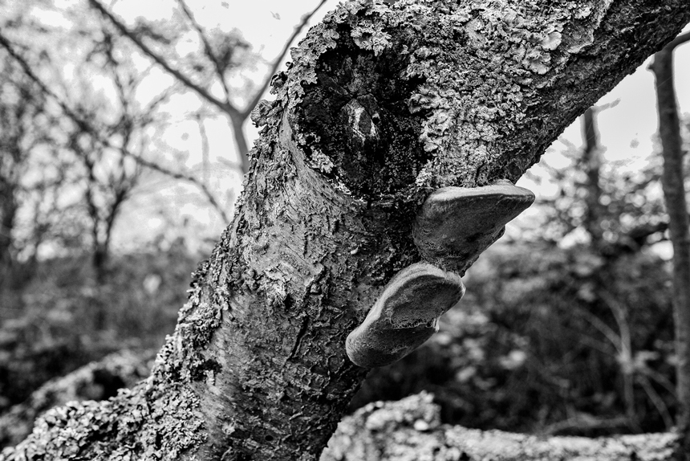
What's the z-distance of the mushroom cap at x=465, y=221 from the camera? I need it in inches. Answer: 22.2
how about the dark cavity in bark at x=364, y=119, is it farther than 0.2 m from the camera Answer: Yes.
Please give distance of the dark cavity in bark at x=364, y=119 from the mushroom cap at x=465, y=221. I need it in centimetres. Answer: 11.1
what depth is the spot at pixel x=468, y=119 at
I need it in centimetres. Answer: 59.3
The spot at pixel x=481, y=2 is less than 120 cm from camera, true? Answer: Yes.
